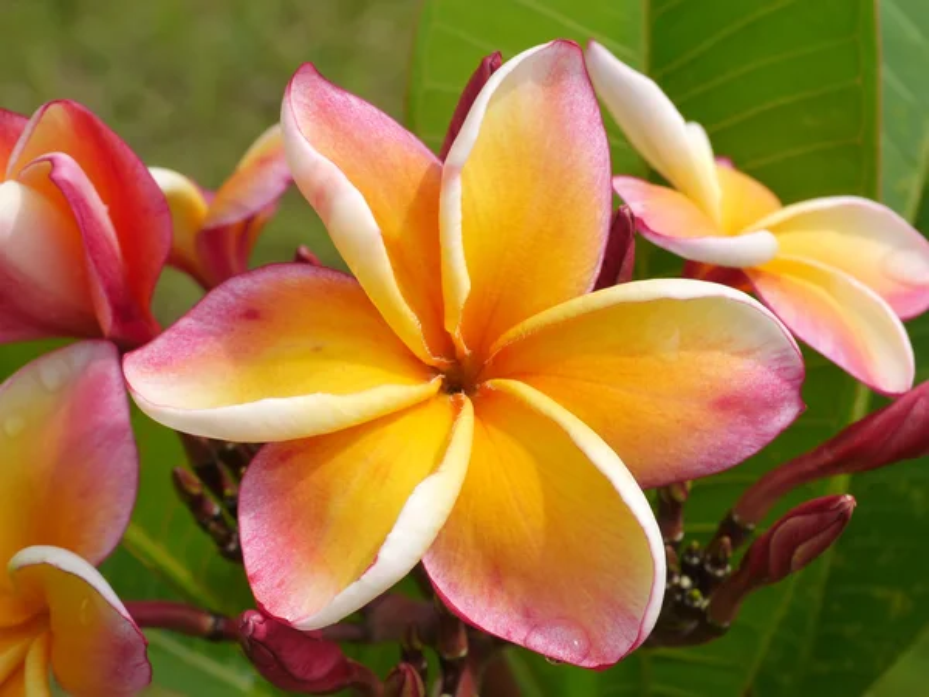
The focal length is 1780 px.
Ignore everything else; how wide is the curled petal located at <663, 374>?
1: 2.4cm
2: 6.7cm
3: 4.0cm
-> 1
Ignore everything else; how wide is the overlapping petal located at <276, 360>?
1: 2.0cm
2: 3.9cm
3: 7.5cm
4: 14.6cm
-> 1
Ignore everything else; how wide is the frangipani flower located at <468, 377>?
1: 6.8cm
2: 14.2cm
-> 1
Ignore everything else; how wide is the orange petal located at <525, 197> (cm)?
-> 2.0cm
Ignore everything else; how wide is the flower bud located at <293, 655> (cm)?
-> 0.7cm
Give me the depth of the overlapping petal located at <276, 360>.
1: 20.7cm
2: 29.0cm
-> 1
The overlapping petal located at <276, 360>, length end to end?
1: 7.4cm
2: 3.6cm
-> 2
